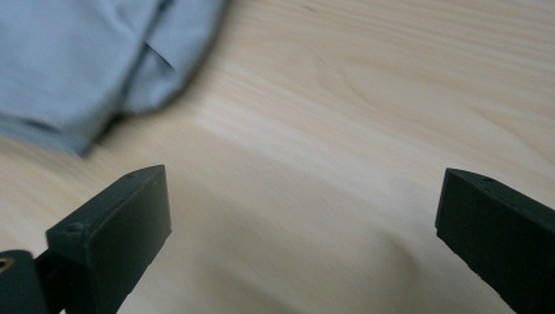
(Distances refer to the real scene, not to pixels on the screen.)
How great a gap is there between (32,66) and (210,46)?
4.08 inches

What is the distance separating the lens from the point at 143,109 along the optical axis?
5.72 inches

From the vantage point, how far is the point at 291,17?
0.594ft

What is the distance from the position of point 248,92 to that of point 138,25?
0.092 meters

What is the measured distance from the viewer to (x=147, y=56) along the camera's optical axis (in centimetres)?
16.3

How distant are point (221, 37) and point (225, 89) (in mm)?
43

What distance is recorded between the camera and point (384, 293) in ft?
0.328

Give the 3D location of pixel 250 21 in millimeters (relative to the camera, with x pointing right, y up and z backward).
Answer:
(-17, 85, -179)

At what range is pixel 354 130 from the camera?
0.445ft

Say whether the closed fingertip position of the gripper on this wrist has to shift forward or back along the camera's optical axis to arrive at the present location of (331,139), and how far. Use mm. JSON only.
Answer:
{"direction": "forward", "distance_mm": 21}

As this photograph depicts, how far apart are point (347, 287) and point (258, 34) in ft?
0.476

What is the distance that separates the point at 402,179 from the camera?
12.2cm

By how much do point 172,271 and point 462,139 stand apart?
138 mm

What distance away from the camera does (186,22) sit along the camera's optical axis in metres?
0.179

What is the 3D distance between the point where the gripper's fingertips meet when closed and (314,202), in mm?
15

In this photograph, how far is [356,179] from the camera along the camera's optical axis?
12.3 cm

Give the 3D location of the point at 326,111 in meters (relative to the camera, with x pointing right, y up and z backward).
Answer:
(0.025, 0.022, -0.142)

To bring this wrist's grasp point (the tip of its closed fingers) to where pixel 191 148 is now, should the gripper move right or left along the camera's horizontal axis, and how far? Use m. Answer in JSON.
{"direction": "left", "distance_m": 0.049}

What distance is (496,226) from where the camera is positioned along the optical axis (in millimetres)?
68

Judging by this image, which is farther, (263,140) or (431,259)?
(263,140)

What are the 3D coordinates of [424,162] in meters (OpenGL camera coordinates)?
(0.065, -0.003, -0.125)

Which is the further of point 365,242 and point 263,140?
point 263,140

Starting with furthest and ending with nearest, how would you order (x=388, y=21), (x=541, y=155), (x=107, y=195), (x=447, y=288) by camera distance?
1. (x=388, y=21)
2. (x=541, y=155)
3. (x=447, y=288)
4. (x=107, y=195)

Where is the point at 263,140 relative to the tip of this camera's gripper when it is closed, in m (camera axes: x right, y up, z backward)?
(-0.015, 0.014, -0.023)

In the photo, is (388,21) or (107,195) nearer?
(107,195)

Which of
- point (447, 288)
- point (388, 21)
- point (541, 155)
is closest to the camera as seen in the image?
point (447, 288)

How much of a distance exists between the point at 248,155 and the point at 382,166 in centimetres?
6.0
